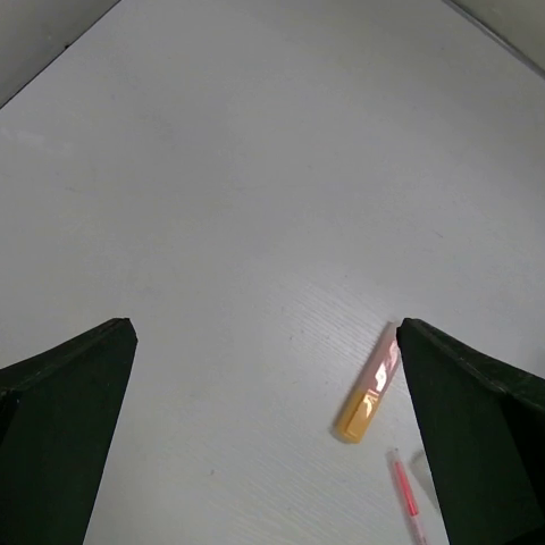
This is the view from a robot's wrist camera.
how far is the yellow-orange marker off the gripper centerline, left or right?
=> right: 7.7 centimetres
Along the line the hand is pointing, how far ahead of the fingertips does the yellow-orange marker lie?
=> 8.1 centimetres
teleop check: sideways distance from claw to the red-pink pen?
=> right: 11.7 centimetres
How far from the camera would you say the red-pink pen is?
=> 37.8 centimetres
